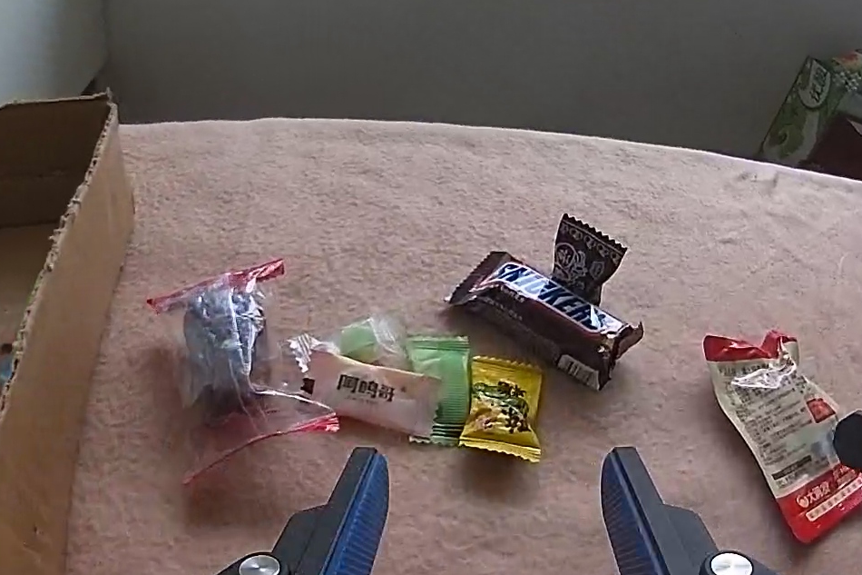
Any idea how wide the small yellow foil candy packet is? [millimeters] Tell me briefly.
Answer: That'd be about 25 millimeters.
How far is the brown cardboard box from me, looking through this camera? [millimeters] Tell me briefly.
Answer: About 205 millimeters from the camera.
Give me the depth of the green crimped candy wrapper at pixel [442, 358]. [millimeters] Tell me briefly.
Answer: I'd say 211 millimeters.
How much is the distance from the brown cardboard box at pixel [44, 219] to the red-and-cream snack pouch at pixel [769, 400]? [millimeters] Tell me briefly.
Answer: About 354 millimeters apart.
